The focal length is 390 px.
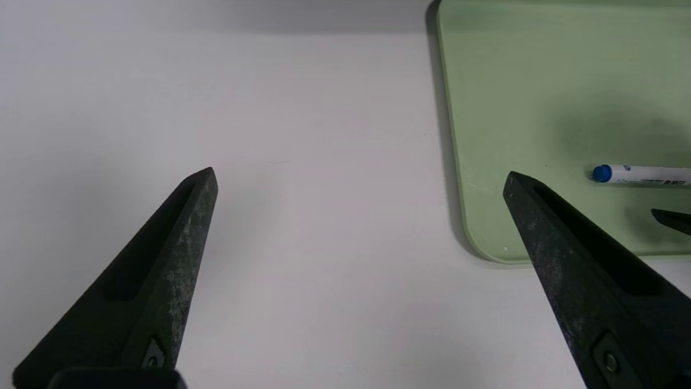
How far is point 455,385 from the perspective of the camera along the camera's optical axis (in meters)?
0.292

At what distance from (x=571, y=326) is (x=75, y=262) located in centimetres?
32.1

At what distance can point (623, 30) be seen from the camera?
40.6 cm

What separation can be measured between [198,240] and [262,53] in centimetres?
28.8

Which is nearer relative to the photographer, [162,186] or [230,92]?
[162,186]

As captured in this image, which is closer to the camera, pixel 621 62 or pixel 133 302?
pixel 133 302

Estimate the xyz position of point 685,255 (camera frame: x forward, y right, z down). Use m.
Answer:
(0.337, 0.288, 0.052)

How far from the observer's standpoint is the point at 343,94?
349mm

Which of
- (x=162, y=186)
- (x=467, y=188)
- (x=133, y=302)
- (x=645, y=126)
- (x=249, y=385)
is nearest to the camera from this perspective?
(x=133, y=302)

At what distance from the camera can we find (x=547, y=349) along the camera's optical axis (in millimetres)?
307

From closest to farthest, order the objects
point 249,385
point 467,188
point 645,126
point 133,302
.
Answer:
point 133,302 → point 249,385 → point 467,188 → point 645,126

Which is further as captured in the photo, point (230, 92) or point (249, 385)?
point (230, 92)

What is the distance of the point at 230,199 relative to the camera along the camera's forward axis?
1.019 ft

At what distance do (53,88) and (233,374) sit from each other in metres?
0.282

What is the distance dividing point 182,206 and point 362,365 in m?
0.230

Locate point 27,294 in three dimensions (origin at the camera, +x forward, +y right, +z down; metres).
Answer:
(0.273, -0.234, 0.074)

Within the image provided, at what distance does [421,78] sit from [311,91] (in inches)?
4.10

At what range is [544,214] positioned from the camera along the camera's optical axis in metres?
0.104

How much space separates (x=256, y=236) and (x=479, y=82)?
0.816 feet

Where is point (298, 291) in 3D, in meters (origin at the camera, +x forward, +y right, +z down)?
(0.297, -0.037, 0.075)

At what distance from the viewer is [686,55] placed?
406mm

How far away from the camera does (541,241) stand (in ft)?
0.348

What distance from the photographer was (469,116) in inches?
13.99
